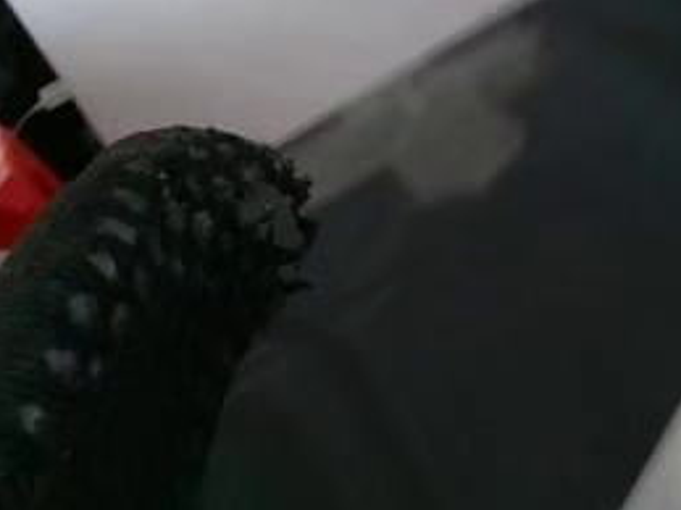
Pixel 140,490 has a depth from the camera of 7.5cm.
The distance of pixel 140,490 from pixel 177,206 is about 2.1cm.
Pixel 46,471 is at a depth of 7.0cm.
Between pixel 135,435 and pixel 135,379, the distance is 0.4cm.
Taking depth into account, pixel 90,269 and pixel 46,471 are 1.4cm apart.
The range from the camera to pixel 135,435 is 7.4cm.
